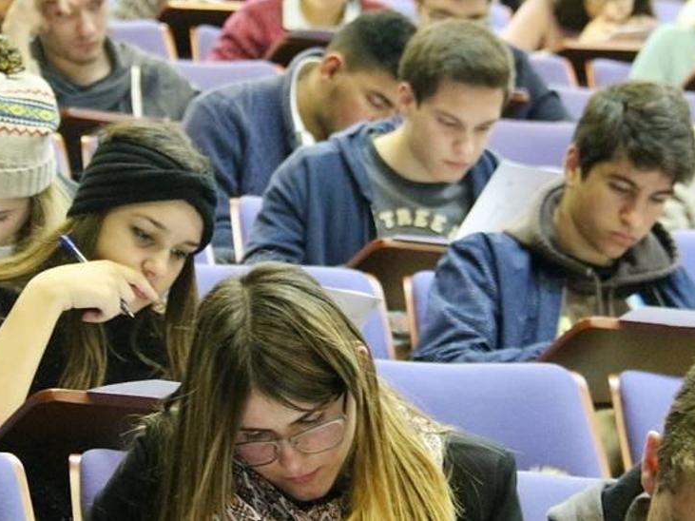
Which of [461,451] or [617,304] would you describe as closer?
[461,451]

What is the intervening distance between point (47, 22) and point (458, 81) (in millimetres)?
1755

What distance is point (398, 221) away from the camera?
22.9 feet

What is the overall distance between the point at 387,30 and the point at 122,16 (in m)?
3.55

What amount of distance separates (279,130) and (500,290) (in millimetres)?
1858

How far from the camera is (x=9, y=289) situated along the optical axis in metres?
4.98

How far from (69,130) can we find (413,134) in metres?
1.20

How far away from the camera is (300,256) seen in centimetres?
683

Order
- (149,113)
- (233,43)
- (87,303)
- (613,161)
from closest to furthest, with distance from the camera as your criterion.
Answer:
1. (87,303)
2. (613,161)
3. (149,113)
4. (233,43)

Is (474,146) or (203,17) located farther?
(203,17)

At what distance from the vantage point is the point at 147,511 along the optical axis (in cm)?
398

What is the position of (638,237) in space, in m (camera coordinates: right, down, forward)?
(0.49, -0.04, 6.06)

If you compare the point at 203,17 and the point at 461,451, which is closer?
the point at 461,451

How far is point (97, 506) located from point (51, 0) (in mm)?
4361

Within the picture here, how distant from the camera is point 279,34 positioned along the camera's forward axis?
9901mm

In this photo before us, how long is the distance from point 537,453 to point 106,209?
74 centimetres

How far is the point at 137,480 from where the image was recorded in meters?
3.98

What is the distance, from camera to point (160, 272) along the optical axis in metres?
4.94

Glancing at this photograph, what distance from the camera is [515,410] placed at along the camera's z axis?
5.17 m

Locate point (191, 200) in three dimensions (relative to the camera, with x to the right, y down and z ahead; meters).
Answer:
(-0.22, -0.08, 5.01)

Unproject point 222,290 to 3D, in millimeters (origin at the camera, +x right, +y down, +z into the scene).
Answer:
(-138, 33, 3955)

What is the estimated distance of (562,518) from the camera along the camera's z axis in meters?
4.04

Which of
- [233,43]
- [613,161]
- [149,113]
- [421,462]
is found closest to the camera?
[421,462]
